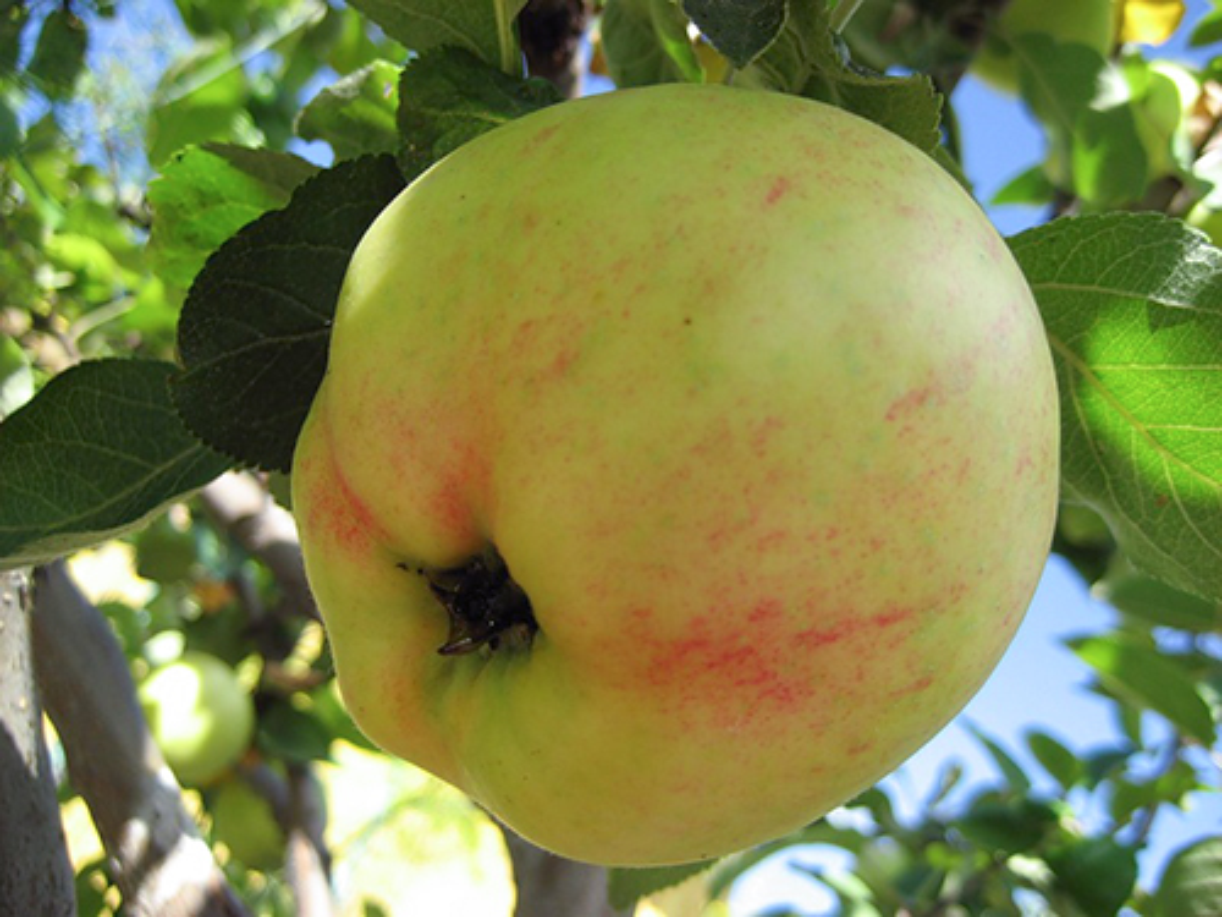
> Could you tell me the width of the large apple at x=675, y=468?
7.7 cm
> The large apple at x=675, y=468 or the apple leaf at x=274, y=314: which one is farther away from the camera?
the apple leaf
